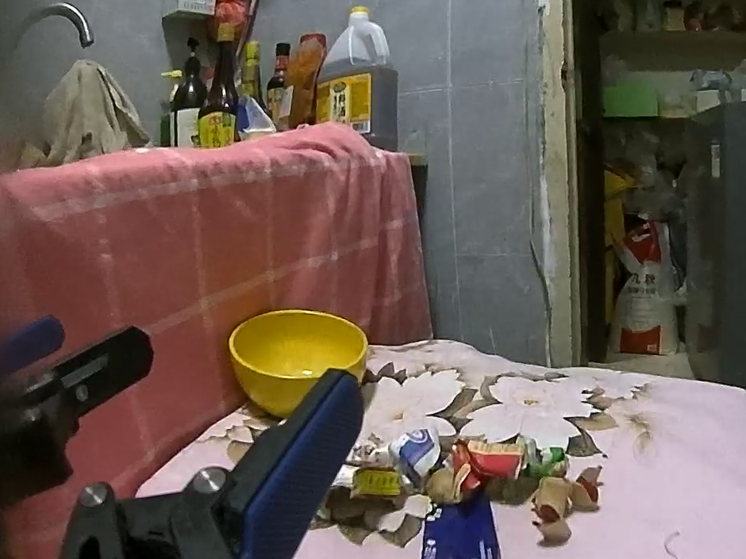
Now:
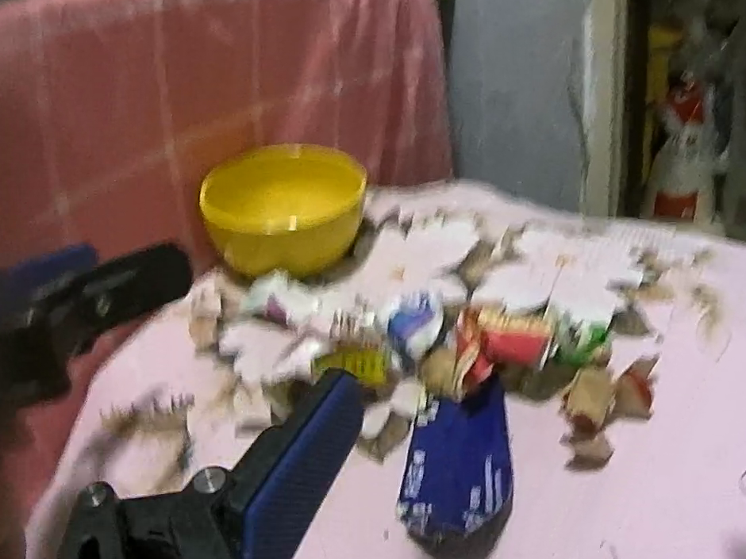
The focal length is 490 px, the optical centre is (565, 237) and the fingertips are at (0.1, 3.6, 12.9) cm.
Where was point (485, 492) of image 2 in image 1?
out of view
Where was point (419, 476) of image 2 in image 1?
[433, 552]
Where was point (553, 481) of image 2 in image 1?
[529, 553]
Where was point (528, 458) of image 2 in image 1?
[510, 540]
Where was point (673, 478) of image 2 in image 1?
[616, 546]
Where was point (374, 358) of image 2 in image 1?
[389, 476]
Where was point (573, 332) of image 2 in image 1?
[538, 453]
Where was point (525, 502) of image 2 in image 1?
out of view
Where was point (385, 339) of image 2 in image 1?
[397, 463]
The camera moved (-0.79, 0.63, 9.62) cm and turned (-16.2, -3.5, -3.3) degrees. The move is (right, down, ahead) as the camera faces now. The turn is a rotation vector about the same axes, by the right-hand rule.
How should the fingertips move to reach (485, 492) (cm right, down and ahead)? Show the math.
Match in image 1: out of view, so can't triangulate
Depth by eye: about 16.9 cm
Right of the camera: about -3.1 cm
Down from the camera: about 9.9 cm
Offset = (right, down, depth) - fingertips = (-3.1, 9.9, 16.9) - (0.1, 3.6, 12.9) = (-3.2, 6.3, 4.0) cm
Would the fingertips close on that exact spot? no
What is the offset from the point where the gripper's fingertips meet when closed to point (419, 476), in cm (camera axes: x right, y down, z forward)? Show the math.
Match in image 1: (433, 552)
Lens distortion: too large to triangulate
Depth by eye: about 17.4 cm
Right of the camera: about -5.9 cm
Down from the camera: about 9.7 cm
Offset = (right, down, depth) - fingertips = (-5.9, 9.7, 17.4) - (0.1, 3.6, 12.9) = (-6.0, 6.1, 4.5) cm
Would the fingertips close on that exact spot? no
